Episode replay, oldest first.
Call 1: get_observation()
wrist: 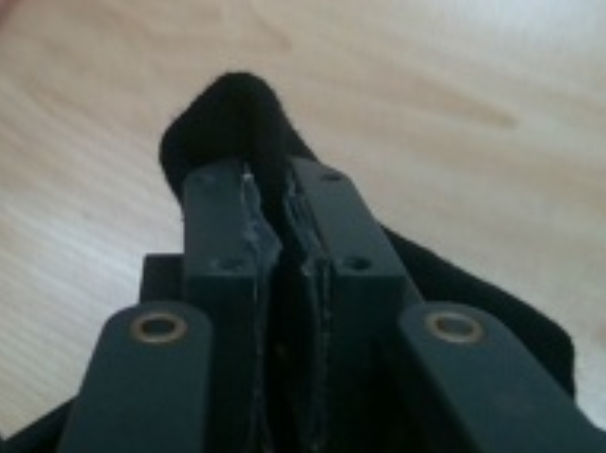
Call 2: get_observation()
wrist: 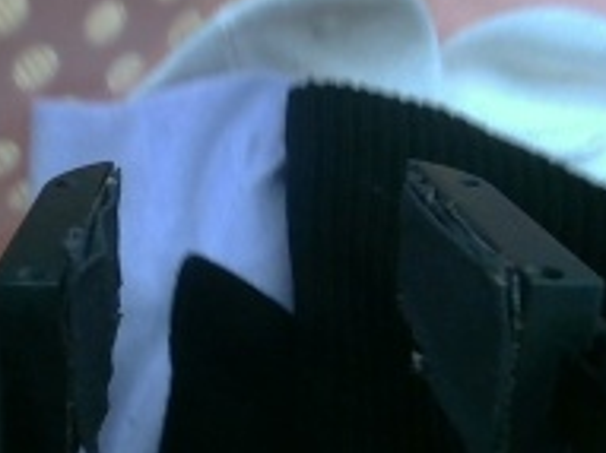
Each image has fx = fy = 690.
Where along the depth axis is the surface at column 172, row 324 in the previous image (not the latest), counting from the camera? 2.9 in
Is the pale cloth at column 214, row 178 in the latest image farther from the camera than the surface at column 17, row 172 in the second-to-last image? no
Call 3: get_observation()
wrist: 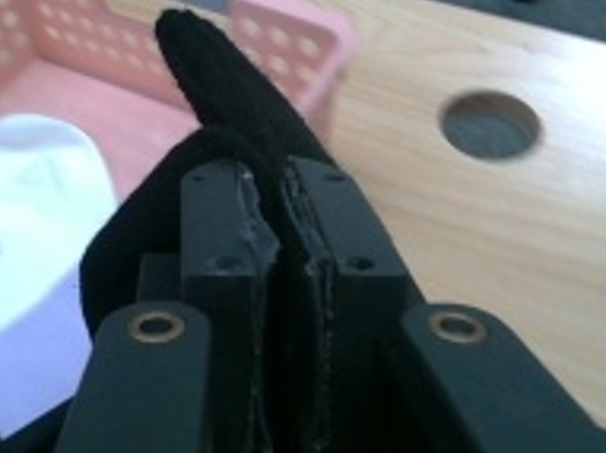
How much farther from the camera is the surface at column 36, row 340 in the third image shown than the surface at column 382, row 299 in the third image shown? 8.2 in
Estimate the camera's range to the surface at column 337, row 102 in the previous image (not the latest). 5.6 in
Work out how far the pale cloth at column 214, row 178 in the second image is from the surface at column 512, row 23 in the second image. 3.0 in
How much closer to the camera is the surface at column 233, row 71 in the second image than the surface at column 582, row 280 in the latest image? 6.8 in
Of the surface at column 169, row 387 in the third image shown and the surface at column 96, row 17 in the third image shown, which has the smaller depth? the surface at column 169, row 387 in the third image shown
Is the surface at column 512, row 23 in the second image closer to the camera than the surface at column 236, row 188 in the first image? no
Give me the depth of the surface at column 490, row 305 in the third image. 12.2 in
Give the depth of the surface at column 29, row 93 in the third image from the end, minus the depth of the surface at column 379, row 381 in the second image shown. 4.3 in
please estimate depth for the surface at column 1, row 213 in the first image 7.5 in
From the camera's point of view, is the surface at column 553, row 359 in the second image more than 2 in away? yes
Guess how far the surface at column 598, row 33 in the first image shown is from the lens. 9.1 in
